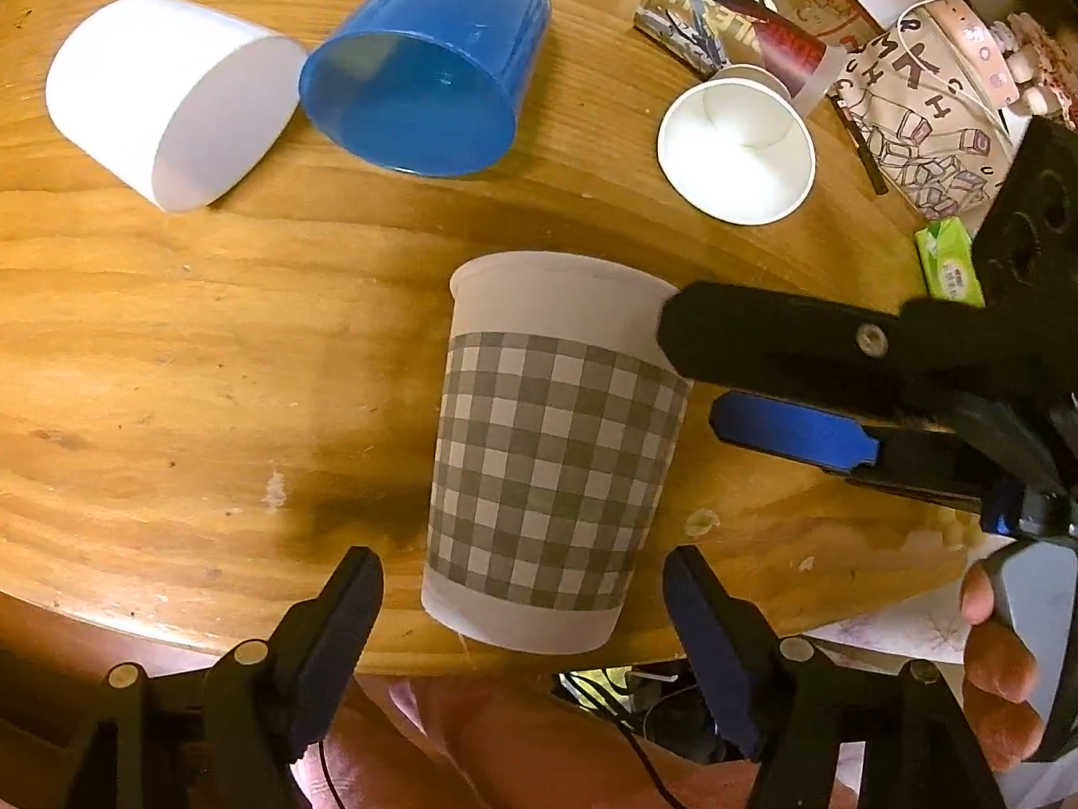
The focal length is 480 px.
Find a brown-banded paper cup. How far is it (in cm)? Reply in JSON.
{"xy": [741, 142], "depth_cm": 16.5}
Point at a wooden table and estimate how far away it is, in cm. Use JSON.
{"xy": [166, 345], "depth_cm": 11.7}
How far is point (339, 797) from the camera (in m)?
0.294
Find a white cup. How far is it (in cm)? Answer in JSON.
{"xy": [174, 98], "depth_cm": 7.4}
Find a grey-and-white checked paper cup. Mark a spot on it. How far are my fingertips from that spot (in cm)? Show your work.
Where the fingertips would meet: pixel (517, 554), depth ≈ 13.1 cm
Grey-and-white checked paper cup: pixel (549, 454), depth ≈ 9.4 cm
Forward = object depth − fingertip depth = 9.4 − 13.1 = -3.7 cm
Right of the fingertips ≈ 0.6 cm
Down from the fingertips ≈ -3.0 cm
Total distance = √(forward² + right² + down²) = √((-3.7)² + 0.6² + (-3.0)²) = 4.8 cm
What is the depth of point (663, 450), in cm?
10.4
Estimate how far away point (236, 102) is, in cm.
9.6
